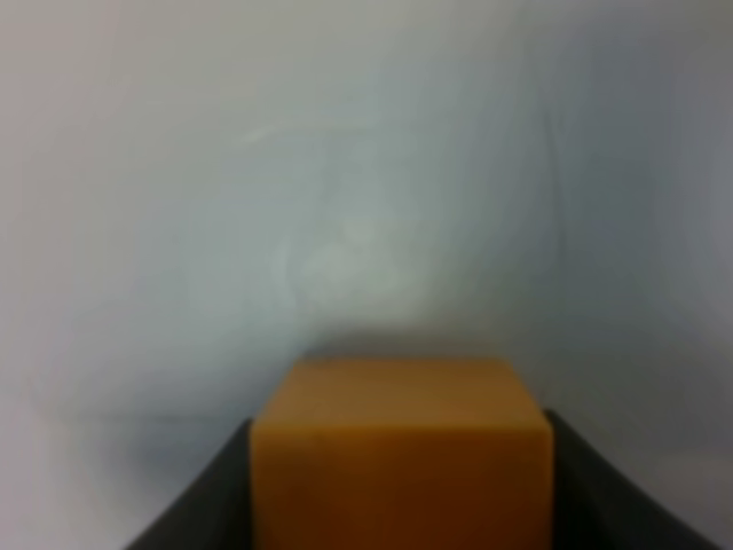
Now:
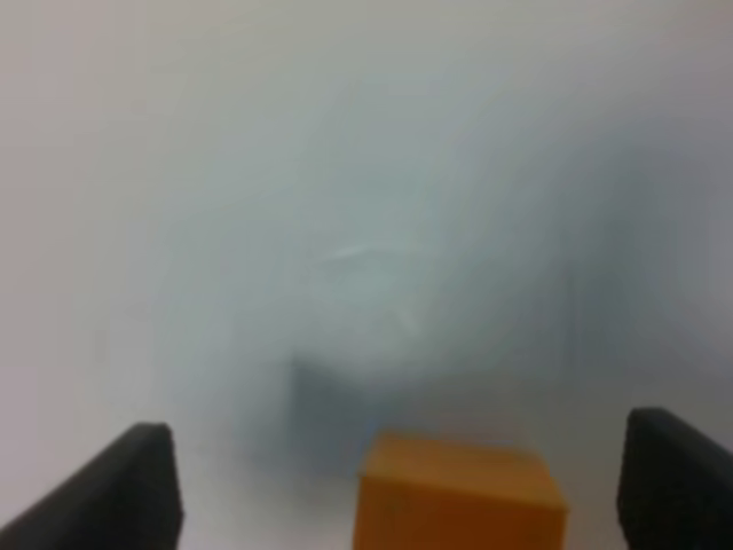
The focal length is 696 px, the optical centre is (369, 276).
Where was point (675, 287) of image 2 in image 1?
[693, 114]
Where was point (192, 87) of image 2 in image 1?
out of view
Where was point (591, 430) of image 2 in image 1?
[600, 322]
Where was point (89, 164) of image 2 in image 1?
out of view
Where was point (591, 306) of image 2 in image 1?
[582, 159]
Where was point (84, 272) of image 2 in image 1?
out of view
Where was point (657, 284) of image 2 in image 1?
[669, 114]
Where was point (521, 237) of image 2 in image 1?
[477, 79]
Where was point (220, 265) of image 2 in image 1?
[89, 180]
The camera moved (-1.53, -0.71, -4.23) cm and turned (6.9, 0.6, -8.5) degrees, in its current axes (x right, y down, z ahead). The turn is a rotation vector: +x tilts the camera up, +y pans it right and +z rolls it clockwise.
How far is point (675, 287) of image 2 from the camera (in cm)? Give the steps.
Match in image 1: (693, 114)
Lens distortion: small
Without the rotation = (693, 114) rotated by (-6.9, -0.6, 8.5) degrees = (693, 248)
Shift in y = 248 - 287 = -39 px
Pixels from centre = 248 - 276 = -28 px
Depth = (focal length * move down - pixels from centre * move ahead) / shift = (696 * (-0.71) - (-28) * (-4.23)) / (-39) = (-494.16 - 118.44) / (-39) = -612.6 / (-39) = 15.7 cm
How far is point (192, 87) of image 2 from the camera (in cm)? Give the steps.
Match in image 1: out of view, so can't triangulate
Depth by eye ≈ 17.7 cm
